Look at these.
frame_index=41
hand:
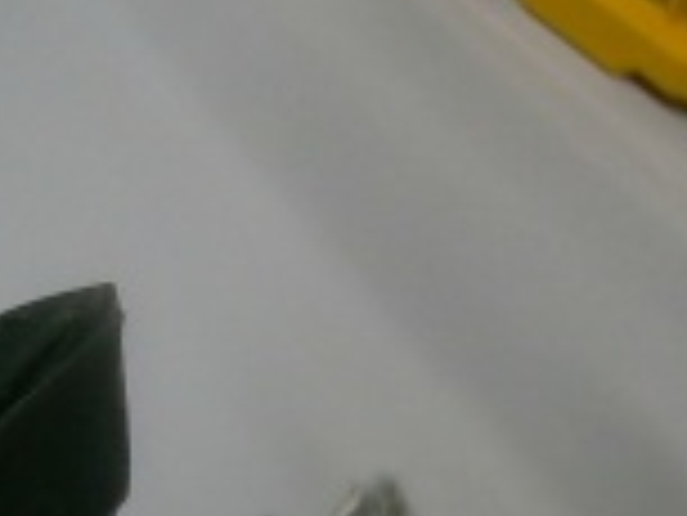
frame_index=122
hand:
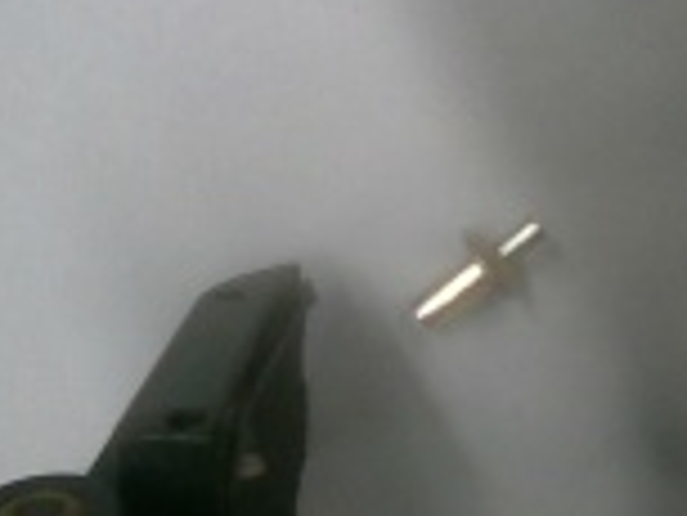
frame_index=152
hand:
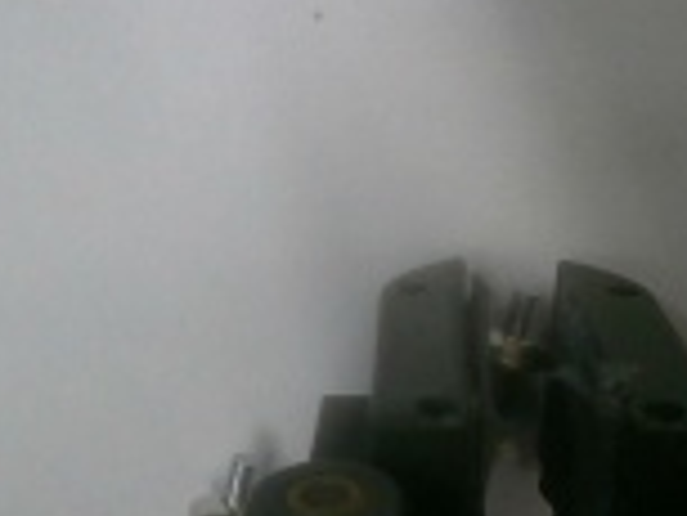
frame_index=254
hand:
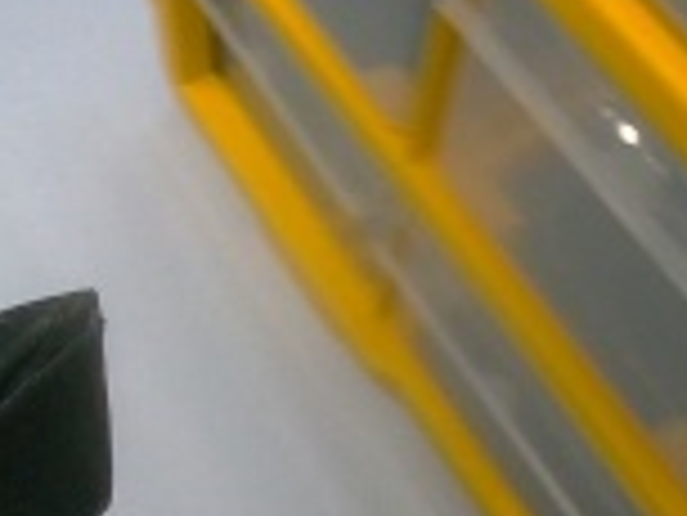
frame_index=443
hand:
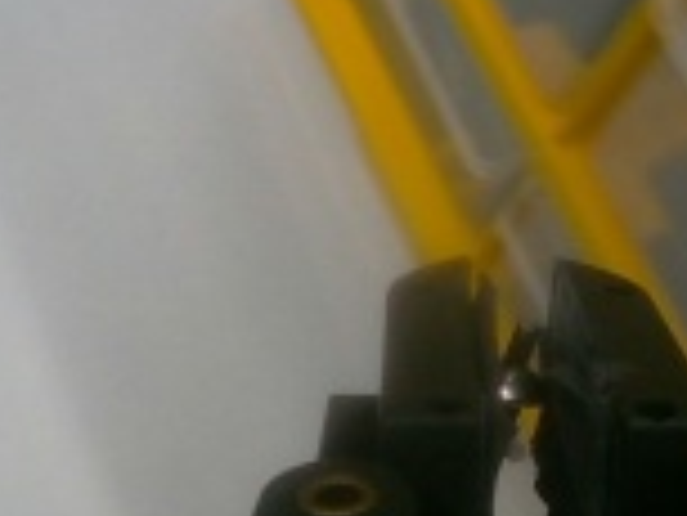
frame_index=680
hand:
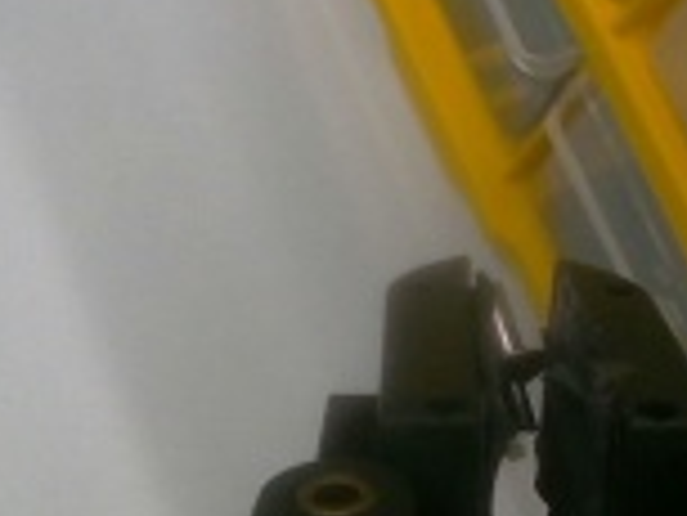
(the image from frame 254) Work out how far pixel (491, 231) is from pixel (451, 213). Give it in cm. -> About 1.4 cm, straight-line.
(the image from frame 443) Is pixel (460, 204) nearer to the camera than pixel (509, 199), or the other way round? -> Pixel (509, 199), it seems.
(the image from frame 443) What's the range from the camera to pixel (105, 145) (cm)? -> It's about 34.5 cm away.
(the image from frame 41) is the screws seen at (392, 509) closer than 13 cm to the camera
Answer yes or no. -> No.
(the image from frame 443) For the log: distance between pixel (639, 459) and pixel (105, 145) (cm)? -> About 29.4 cm, straight-line.
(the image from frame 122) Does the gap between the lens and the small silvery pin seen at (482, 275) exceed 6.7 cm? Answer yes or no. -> Yes.
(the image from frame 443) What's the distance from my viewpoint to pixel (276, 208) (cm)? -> Its depth is about 34.3 cm.
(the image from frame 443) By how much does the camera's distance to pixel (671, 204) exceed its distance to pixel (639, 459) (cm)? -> Roughly 12.0 cm farther from the camera.
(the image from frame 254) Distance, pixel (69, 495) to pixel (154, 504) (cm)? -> approx 25.1 cm
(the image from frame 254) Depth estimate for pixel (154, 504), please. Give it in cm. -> It's about 32.6 cm away.
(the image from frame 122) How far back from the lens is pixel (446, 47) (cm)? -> Approximately 11.5 cm.
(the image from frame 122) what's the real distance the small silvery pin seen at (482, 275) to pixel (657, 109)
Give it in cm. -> Looks like 2.8 cm.
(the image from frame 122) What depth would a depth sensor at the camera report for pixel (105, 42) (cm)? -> 11.7 cm from the camera.
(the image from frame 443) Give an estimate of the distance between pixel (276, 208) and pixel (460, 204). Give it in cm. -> ~6.6 cm
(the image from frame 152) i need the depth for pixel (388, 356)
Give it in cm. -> 8.2 cm from the camera.
